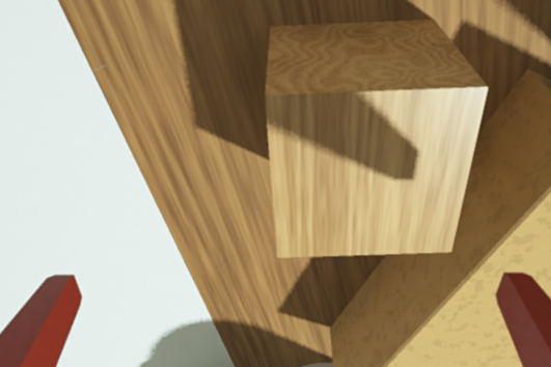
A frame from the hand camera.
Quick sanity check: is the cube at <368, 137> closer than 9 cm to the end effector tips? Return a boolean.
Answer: true
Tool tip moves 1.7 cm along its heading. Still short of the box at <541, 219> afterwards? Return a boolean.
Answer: true
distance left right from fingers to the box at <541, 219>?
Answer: 6.8 cm to the right
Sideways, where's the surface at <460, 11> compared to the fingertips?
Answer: 4.9 cm to the right
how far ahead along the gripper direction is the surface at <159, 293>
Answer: 7.7 cm
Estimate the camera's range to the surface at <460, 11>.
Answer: 14.1 cm
